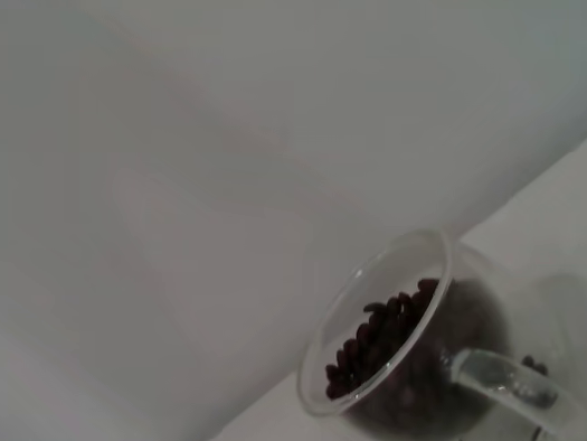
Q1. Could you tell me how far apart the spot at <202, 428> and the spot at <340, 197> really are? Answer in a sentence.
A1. The spot at <202, 428> and the spot at <340, 197> sit about 0.233 metres from each other.

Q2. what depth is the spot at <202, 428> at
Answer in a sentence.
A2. The distance between the camera and the spot at <202, 428> comes out to 0.540 metres.

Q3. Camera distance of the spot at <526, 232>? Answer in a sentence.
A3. The image puts the spot at <526, 232> at a depth of 0.357 metres.

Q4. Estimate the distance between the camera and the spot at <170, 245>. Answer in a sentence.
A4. By my estimate, the spot at <170, 245> is 0.457 metres from the camera.

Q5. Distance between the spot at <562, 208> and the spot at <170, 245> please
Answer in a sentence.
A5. The distance of the spot at <562, 208> from the spot at <170, 245> is about 0.248 metres.

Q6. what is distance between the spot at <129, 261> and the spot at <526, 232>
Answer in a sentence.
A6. The real-world distance between the spot at <129, 261> and the spot at <526, 232> is approximately 0.259 metres.

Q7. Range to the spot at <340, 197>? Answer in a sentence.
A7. The spot at <340, 197> has a depth from the camera of 0.428 metres.

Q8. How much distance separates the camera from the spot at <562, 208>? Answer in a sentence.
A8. In this image, the depth of the spot at <562, 208> is roughly 0.345 metres.

